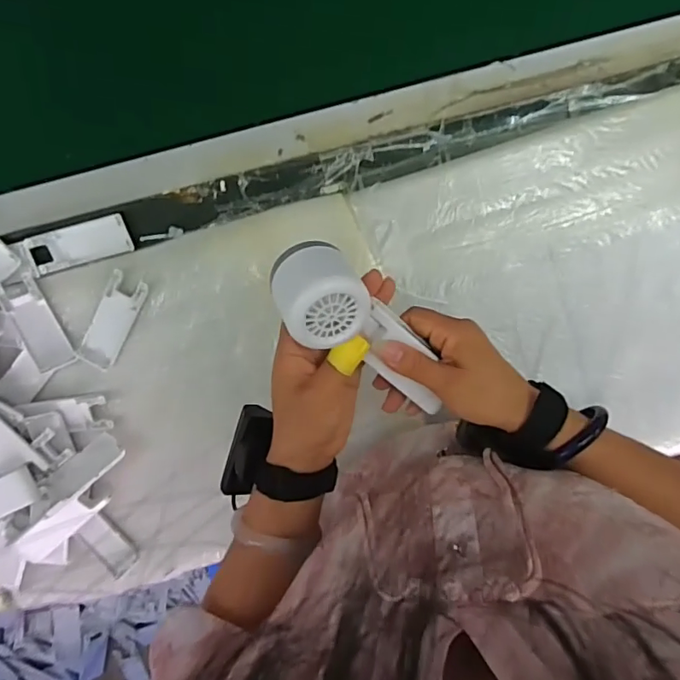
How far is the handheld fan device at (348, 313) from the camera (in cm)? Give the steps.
Opposite edges: (281, 254), (433, 415)
Actual span ≈ 16.1 cm
Apparent span = sqrt((433 - 281)^2 + (415 - 254)^2) = 221 px
Focal length ≈ 520 px
Distance = focal length * actual span / apparent span = 520 * 16.1 / 221 = 37.9 cm
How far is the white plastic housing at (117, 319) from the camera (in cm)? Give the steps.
Opposite edges: (141, 281), (99, 368)
Actual span ≈ 10.3 cm
Apparent span = sqrt((141 - 99)^2 + (368 - 281)^2) = 97 px
Distance = focal length * actual span / apparent span = 520 * 10.3 / 97 = 55.2 cm
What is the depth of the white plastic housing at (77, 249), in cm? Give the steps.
Opposite edges: (26, 259), (128, 231)
Actual span ≈ 11.3 cm
Apparent span = sqrt((128 - 26)^2 + (259 - 231)^2) = 106 px
Distance = focal length * actual span / apparent span = 520 * 11.3 / 106 = 55.4 cm
